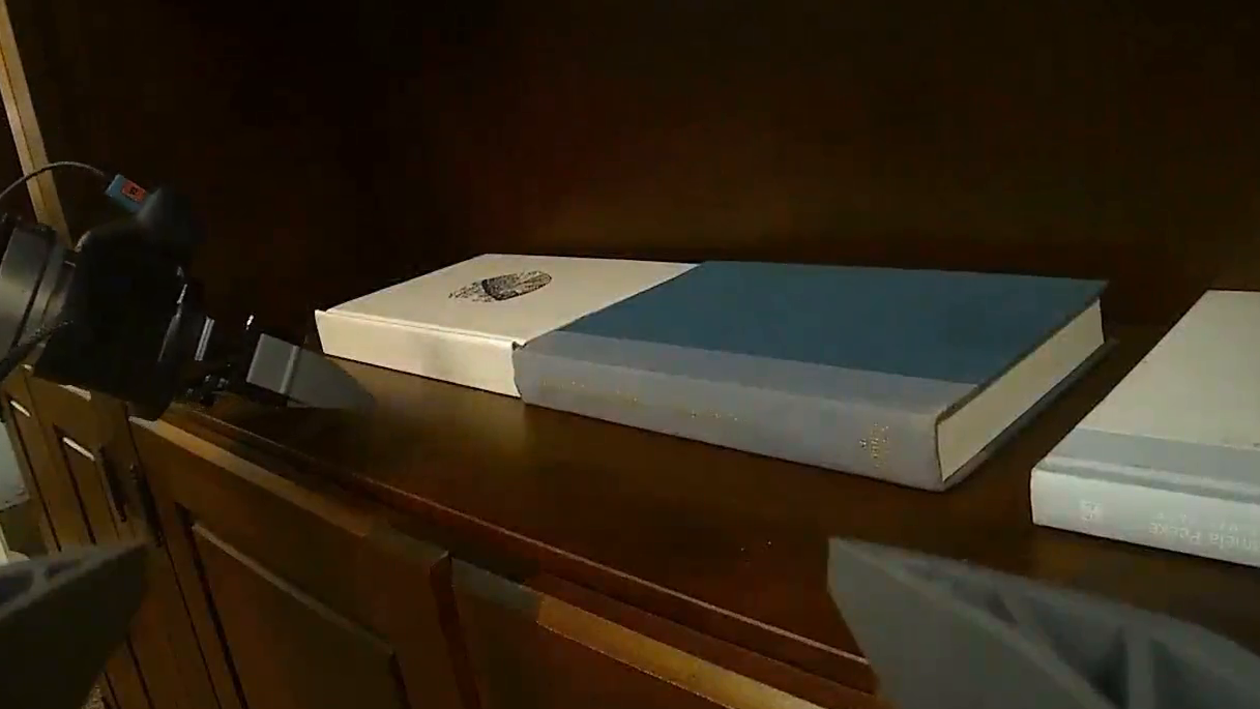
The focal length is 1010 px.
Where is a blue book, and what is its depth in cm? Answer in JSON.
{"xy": [859, 368], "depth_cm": 40.0}
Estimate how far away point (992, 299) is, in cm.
44.2
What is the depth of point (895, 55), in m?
0.511
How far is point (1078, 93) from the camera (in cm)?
44.5
